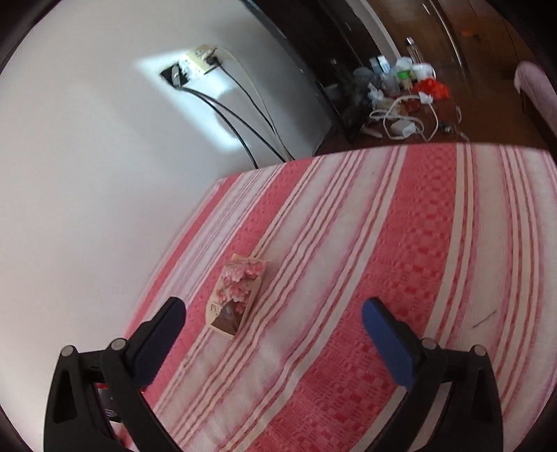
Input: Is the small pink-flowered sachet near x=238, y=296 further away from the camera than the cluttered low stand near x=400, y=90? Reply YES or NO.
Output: NO
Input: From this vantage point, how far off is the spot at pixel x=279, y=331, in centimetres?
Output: 14.9 centimetres
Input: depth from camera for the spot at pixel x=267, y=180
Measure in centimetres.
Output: 31.2 centimetres
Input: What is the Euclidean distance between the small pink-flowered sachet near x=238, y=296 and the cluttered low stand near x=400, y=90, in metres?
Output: 0.970 metres
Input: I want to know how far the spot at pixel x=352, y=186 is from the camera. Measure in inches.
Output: 7.5 inches
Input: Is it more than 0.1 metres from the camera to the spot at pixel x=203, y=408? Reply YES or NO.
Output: YES
